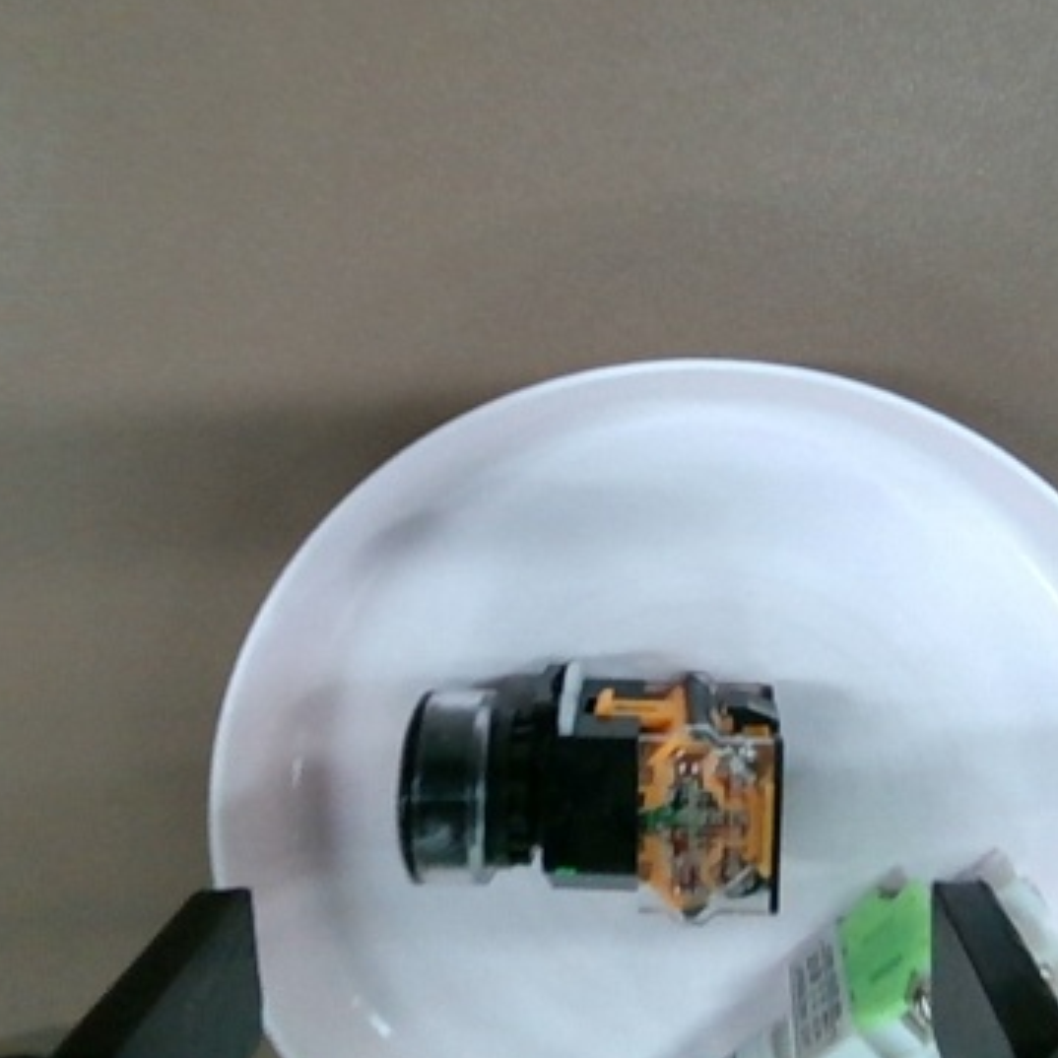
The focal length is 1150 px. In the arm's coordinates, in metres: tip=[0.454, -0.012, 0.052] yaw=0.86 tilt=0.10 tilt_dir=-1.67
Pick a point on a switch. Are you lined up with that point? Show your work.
Switch: pixel (598, 796)
Where the gripper would land: (617, 809)
Offset right in the image ≈ -0.003 m
Offset up in the image ≈ 0.002 m
Image right, in the arm's axes = (cos(yaw), sin(yaw)) = (cos(0.86), sin(0.86)) = (0.652, 0.758)
Image up, in the arm's axes = (-sin(yaw), cos(yaw)) = (-0.758, 0.652)
Move = offset right × image right + offset up × image up = -0.003 × (0.652, 0.758) + 0.002 × (-0.758, 0.652) = (-0.003, -0.001) m
Goal = tip + move = (0.454, -0.012) + (-0.003, -0.001) = (0.451, -0.013) m
Distance to move = √((-0.003)² + (-0.001)²) = 0.003 m
Lined up (within 0.02 m)? 0.003 < 0.02, so yes
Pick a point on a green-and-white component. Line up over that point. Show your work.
Green-and-white component: pixel (846, 1056)
Where the gripper would land: (617, 809)
Offset right in the image ≈ 0.039 m
Offset up in the image ≈ -0.043 m
Image right, in the arm's axes = (cos(yaw), sin(yaw)) = (cos(0.86), sin(0.86)) = (0.652, 0.758)
Image up, in the arm's axes = (-sin(yaw), cos(yaw)) = (-0.758, 0.652)
Move = offset right × image right + offset up × image up = 0.039 × (0.652, 0.758) + (-0.043) × (-0.758, 0.652) = (0.058, 0.002) m
Goal = tip + move = (0.454, -0.012) + (0.058, 0.002) = (0.512, -0.010) m
Distance to move = √(0.058² + 0.002²) = 0.058 m
Lined up before the move (within 0.02 m)? 0.058 ≥ 0.02, so no
